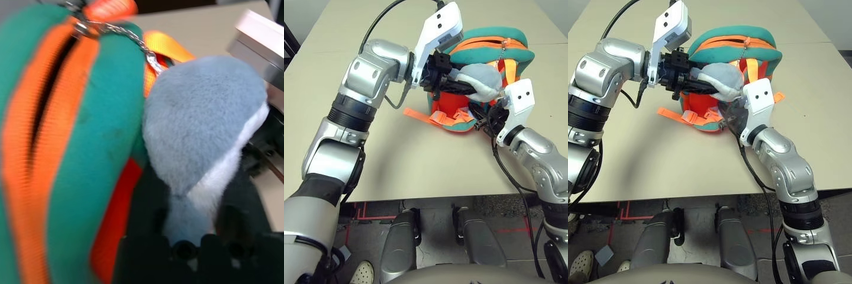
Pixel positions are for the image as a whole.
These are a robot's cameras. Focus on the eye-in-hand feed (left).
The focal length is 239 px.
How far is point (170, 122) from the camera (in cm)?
10.1
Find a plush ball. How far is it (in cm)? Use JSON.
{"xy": [202, 121], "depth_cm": 9.7}
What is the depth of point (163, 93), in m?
0.110
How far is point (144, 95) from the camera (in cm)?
11.9
